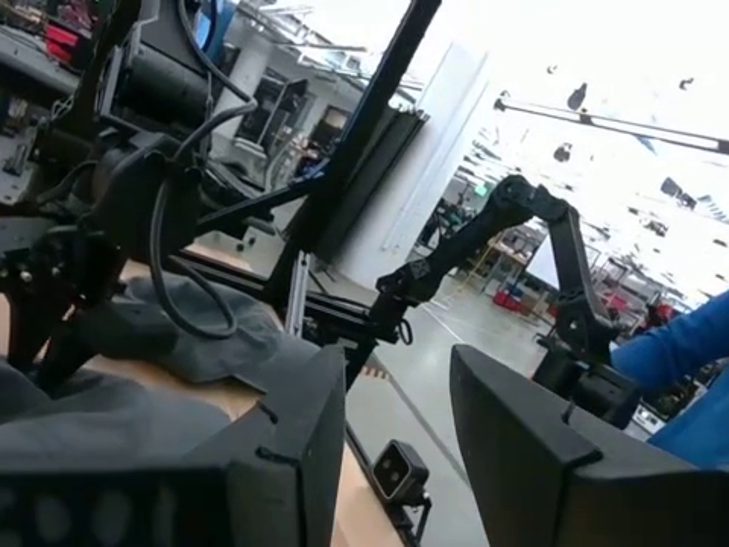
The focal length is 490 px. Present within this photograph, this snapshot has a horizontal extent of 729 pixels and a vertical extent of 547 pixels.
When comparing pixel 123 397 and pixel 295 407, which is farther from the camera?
pixel 123 397

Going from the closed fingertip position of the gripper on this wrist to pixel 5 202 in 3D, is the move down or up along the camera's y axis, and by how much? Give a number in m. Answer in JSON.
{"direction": "up", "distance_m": 0.096}

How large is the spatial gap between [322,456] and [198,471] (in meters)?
0.043

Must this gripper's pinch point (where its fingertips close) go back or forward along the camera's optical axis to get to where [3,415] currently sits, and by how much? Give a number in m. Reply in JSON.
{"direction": "forward", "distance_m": 0.179}

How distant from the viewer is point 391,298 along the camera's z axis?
0.950m

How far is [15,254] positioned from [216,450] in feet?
0.859

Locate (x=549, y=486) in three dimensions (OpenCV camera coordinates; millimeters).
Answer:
(24, 27, 63)

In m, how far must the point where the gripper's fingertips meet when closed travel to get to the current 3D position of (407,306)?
0.859

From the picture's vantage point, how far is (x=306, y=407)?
0.243 ft

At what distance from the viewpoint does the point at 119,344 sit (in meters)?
0.296

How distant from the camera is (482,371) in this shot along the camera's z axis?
3.51 inches

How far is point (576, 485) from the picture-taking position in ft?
0.185

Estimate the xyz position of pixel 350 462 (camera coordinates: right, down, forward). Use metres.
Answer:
(-0.014, 0.173, 0.448)

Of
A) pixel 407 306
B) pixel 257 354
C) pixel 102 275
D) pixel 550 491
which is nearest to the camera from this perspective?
pixel 550 491

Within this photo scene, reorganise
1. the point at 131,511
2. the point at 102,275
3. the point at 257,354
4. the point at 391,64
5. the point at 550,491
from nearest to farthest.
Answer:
the point at 131,511
the point at 550,491
the point at 102,275
the point at 257,354
the point at 391,64

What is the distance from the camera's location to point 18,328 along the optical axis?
28.2cm

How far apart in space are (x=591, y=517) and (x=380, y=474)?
0.417 metres

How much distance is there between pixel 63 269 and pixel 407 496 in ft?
1.043

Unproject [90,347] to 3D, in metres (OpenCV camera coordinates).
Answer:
(-0.168, 0.045, 0.296)

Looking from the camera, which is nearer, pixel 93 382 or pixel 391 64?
pixel 93 382

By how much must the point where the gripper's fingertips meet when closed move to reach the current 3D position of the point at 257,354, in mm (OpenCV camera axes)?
(-118, 63, 393)

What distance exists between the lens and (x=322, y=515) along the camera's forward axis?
0.078 m

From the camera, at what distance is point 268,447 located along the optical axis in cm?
6.2

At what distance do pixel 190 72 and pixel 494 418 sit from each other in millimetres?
352

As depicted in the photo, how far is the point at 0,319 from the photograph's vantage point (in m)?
0.377
